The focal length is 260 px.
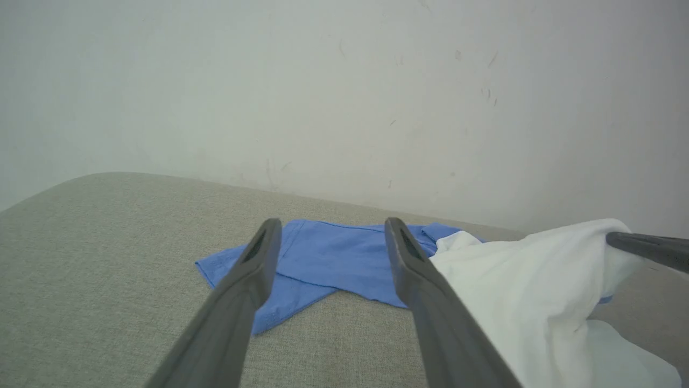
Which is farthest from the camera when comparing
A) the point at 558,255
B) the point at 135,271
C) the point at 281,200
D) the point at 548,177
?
the point at 548,177

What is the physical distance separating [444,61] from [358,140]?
208 millimetres

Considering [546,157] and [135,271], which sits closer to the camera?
[135,271]

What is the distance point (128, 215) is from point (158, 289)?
5.69 inches

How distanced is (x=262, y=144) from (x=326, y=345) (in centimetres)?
43.2

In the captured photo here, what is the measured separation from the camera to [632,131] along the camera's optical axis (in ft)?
1.683

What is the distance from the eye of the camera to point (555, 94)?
486 mm

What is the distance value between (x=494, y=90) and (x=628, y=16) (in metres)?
0.251

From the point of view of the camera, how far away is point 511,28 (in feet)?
1.442

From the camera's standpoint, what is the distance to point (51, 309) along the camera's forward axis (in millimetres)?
197

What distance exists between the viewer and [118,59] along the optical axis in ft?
1.568

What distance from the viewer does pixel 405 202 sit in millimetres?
600

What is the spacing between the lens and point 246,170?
57.5 centimetres

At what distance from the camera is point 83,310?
200 millimetres

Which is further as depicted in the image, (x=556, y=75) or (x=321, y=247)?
(x=556, y=75)

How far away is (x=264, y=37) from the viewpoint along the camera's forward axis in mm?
458

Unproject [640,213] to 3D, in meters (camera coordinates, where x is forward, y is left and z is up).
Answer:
(0.603, -0.717, -0.063)

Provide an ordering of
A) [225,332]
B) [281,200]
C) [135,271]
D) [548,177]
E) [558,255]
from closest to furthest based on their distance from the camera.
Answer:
[225,332], [558,255], [135,271], [281,200], [548,177]

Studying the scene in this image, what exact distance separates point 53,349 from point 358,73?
500 millimetres

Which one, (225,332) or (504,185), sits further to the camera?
(504,185)

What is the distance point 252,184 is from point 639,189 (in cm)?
87.6

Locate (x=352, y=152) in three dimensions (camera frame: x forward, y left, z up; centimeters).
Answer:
(55.0, -2.0, 7.1)

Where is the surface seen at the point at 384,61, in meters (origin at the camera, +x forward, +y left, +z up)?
(0.470, -0.073, 0.224)
